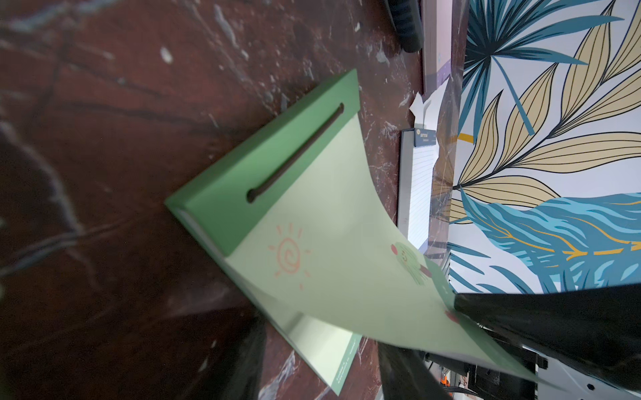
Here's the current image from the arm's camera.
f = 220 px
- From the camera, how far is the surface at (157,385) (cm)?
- 6.8cm
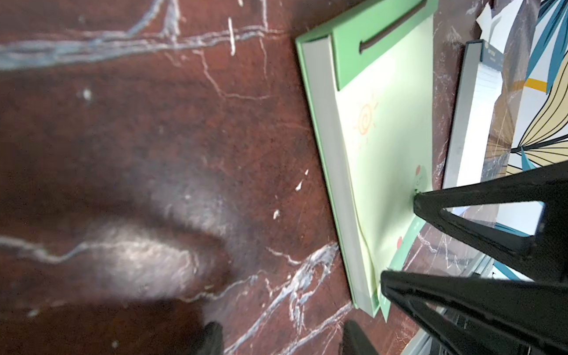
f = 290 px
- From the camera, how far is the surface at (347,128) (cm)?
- 11.1cm
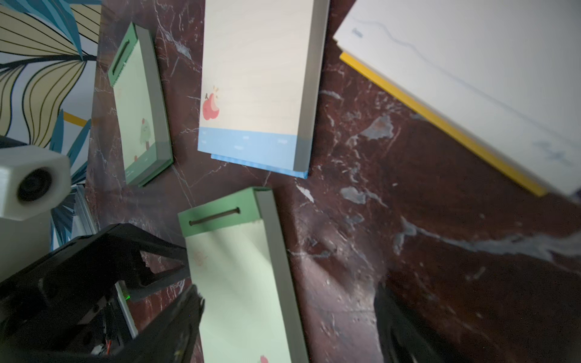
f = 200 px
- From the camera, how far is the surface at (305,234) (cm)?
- 12.1cm
